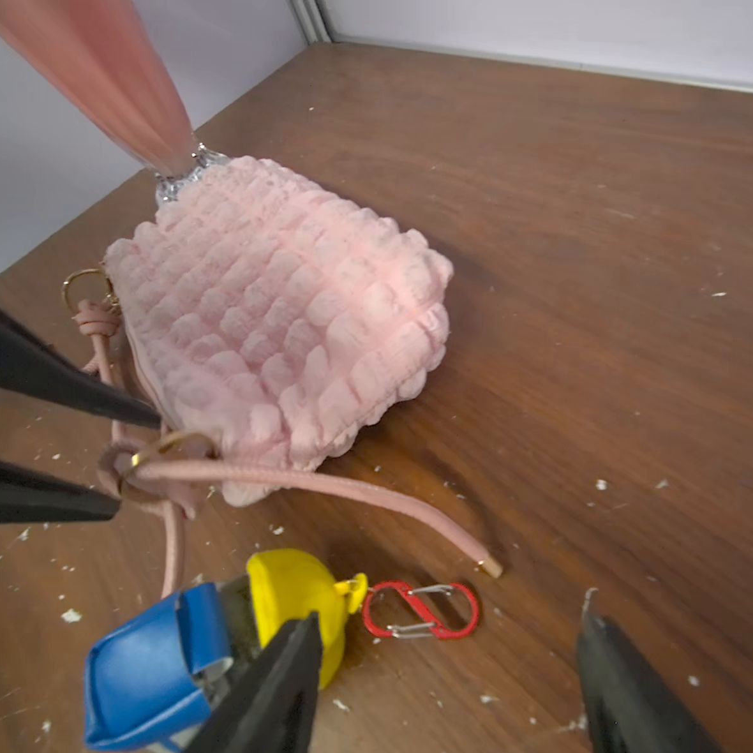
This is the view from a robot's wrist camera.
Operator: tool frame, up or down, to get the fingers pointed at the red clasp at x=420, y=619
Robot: down
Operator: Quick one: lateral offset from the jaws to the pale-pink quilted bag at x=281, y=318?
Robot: left 9.4 centimetres
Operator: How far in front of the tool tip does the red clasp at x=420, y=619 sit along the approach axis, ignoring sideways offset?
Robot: 7.1 centimetres
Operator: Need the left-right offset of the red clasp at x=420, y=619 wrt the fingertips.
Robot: left 0.6 centimetres
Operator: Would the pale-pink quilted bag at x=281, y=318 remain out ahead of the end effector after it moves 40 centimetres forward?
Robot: nope
